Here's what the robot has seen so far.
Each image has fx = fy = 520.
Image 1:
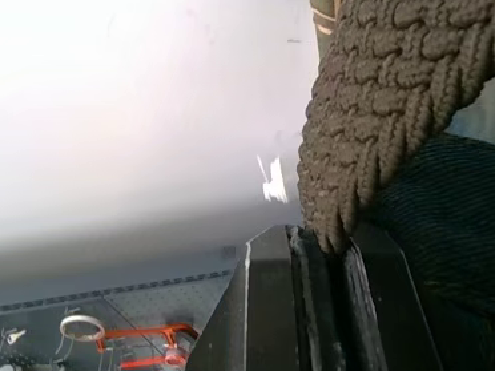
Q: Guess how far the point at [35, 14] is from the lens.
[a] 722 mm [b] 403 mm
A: [a] 722 mm
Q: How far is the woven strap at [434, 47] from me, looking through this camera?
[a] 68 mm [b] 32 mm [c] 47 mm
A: [a] 68 mm
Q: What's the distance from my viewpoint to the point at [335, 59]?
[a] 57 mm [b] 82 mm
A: [b] 82 mm
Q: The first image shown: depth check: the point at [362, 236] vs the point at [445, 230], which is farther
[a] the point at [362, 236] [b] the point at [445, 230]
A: [b] the point at [445, 230]
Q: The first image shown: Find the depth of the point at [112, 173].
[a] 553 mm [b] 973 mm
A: [b] 973 mm
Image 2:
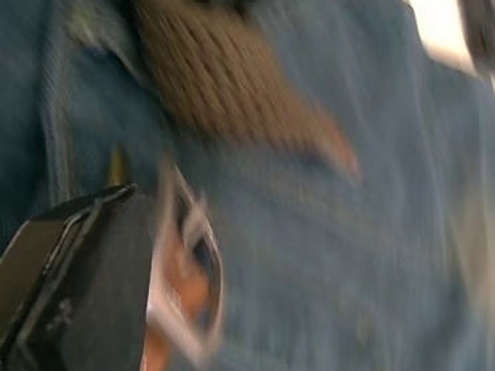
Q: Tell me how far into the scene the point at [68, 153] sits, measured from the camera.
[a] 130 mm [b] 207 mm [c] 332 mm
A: [a] 130 mm
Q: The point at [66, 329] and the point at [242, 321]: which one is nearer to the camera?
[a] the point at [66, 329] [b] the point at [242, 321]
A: [a] the point at [66, 329]
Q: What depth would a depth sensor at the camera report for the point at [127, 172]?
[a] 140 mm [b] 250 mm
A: [a] 140 mm
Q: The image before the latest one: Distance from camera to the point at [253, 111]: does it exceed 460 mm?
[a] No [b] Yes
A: [b] Yes
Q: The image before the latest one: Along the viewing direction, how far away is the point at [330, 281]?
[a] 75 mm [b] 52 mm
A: [a] 75 mm
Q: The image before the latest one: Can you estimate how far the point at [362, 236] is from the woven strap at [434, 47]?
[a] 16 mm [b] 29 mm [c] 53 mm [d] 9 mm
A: [b] 29 mm
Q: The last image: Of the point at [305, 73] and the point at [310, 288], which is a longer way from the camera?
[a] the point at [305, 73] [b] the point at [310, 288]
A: [a] the point at [305, 73]
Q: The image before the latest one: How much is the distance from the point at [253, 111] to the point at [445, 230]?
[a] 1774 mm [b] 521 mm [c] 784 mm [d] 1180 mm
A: [c] 784 mm
